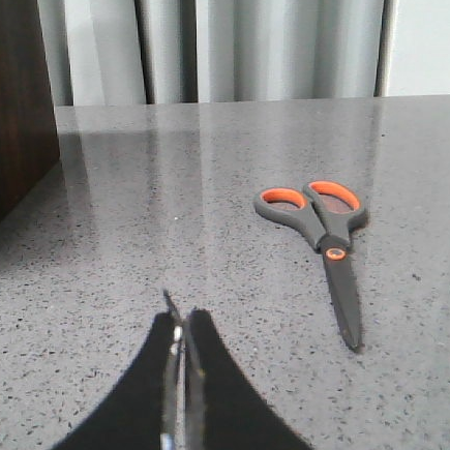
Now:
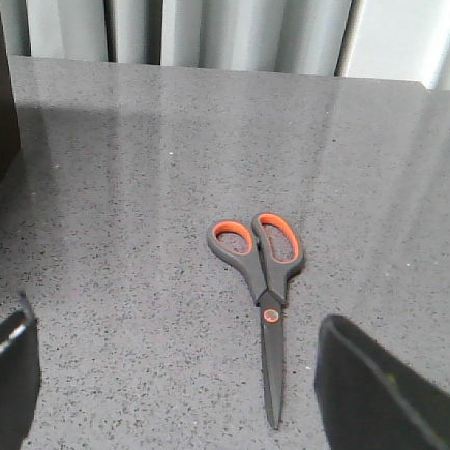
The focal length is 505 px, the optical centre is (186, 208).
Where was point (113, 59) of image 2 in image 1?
[151, 102]
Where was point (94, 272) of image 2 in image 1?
[133, 236]
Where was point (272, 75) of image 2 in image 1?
[310, 100]
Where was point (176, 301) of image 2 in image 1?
[224, 253]
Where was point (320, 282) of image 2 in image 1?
[389, 233]
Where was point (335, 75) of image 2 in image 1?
[375, 95]
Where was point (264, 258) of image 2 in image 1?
[320, 212]
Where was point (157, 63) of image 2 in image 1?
[194, 101]
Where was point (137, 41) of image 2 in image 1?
[173, 81]
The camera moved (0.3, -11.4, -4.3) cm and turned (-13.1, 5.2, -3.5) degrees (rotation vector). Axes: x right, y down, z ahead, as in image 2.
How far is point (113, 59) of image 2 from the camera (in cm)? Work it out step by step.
In image 1: (151, 102)
Lens distortion: small
Corrected for the turn = (151, 102) rotated by (13.1, -5.2, 3.5) degrees = (111, -33)
Shift in y = -33 - 59 = -92 px
Pixels from centre = -33 - 208 = -241 px
Depth = (focal length * move down - pixels from centre * move ahead) / shift = (505 * (-11.4) - (-241) * (-4.3)) / (-92) = (-5757 - 1036.3) / (-92) = -6793.3 / (-92) = 73.8 cm
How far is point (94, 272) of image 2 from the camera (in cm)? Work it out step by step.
In image 1: (133, 236)
Lens distortion: small
Corrected for the turn = (133, 236) rotated by (13.1, -5.2, 3.5) degrees = (87, 114)
Shift in y = 114 - 272 = -158 px
Pixels from centre = 114 - 208 = -94 px
Depth = (focal length * move down - pixels from centre * move ahead) / shift = (505 * (-11.4) - (-94) * (-4.3)) / (-158) = (-5757 - 404.2) / (-158) = -6161.2 / (-158) = 39.0 cm
